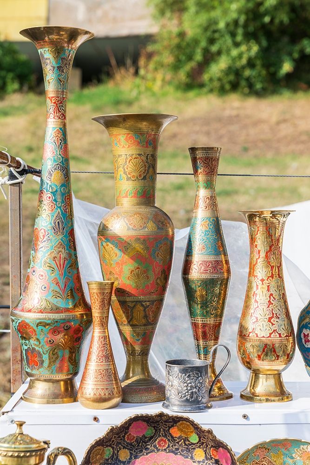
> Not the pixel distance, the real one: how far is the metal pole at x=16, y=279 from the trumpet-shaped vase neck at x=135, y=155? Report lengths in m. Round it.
approx. 0.36 m
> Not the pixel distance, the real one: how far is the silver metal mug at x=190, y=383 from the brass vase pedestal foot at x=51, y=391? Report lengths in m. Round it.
approx. 0.24 m
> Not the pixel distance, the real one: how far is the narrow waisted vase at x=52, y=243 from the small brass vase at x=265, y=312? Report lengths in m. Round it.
approx. 0.37 m
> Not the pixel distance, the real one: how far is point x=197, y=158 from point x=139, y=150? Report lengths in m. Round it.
approx. 0.10 m
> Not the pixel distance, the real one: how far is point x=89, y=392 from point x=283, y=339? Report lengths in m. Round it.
approx. 0.33 m
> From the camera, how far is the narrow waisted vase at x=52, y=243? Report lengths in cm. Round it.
approx. 156 cm
